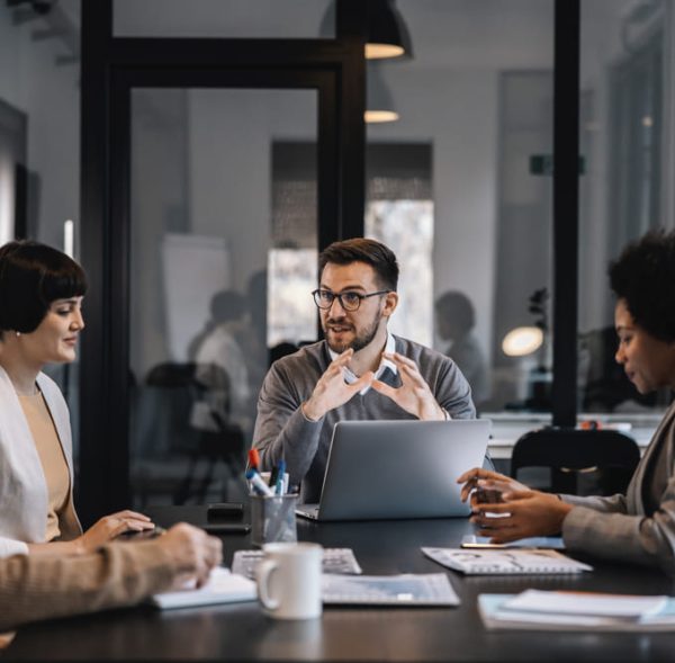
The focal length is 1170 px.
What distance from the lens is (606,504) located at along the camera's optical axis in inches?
101

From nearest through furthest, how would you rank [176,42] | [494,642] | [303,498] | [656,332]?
[494,642] < [656,332] < [303,498] < [176,42]

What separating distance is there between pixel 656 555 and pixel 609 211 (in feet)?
10.2

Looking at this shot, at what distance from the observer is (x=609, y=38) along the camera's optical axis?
502cm

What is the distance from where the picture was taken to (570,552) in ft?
7.59

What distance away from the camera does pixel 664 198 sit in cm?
499

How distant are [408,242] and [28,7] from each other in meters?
1.92

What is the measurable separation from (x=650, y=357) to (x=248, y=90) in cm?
304

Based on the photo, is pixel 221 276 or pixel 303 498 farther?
pixel 221 276

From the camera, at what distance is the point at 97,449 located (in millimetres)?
4938

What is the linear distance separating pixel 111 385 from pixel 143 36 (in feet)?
4.83

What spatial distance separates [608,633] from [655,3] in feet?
12.9

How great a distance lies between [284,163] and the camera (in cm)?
500

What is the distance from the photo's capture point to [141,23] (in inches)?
194

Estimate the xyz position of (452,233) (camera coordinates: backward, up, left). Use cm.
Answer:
(-501, 42, -49)

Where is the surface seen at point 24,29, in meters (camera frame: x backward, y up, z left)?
(-5.03, 1.29, 1.34)

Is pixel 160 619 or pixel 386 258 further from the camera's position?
pixel 386 258

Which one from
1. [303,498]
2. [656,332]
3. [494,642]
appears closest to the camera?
[494,642]

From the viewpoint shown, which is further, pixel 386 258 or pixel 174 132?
pixel 174 132

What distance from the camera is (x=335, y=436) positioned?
259cm

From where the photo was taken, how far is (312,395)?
3145 mm

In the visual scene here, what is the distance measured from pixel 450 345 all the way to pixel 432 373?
1591mm

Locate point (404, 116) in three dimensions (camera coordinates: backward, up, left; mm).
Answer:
(-5016, 920, -287)
